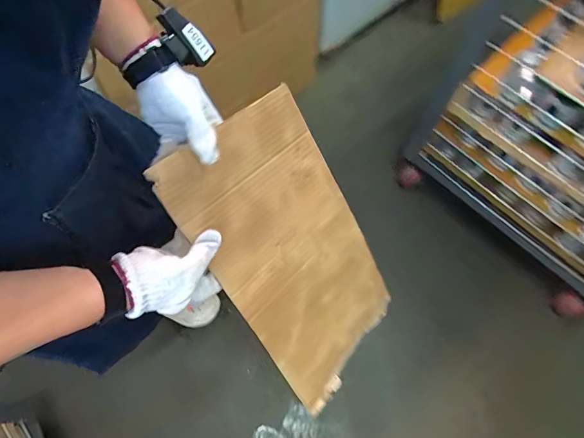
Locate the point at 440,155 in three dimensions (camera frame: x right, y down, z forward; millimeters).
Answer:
(433, -185, 1091)

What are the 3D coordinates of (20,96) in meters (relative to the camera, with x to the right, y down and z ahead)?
(-0.214, -0.096, 0.295)

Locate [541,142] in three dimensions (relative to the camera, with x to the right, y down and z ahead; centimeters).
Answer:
(55.2, -17.0, 83.0)

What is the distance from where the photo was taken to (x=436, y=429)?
3.409 ft

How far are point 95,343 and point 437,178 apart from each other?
987mm

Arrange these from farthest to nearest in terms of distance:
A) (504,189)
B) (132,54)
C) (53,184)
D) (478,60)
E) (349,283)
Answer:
(504,189), (478,60), (349,283), (132,54), (53,184)

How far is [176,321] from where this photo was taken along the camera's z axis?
3.546ft

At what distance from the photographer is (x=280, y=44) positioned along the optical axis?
1.477 meters

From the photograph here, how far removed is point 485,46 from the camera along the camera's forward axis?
77.8 cm

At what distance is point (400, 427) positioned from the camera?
1.077 meters

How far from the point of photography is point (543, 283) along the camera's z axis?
1070 mm

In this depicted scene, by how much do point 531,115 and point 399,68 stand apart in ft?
3.156

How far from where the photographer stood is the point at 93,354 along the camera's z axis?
1.999ft

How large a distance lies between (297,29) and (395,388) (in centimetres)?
130.0

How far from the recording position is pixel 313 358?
58.9 cm

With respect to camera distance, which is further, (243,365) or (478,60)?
(243,365)

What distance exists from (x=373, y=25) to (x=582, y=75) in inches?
56.71

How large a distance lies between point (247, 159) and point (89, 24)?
0.868 ft

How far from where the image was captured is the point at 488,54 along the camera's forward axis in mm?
783

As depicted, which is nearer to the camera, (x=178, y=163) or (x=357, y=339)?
(x=178, y=163)

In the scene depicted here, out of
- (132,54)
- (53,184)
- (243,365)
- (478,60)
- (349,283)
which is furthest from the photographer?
(243,365)

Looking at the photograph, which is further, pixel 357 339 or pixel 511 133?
pixel 511 133

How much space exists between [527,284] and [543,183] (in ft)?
1.254
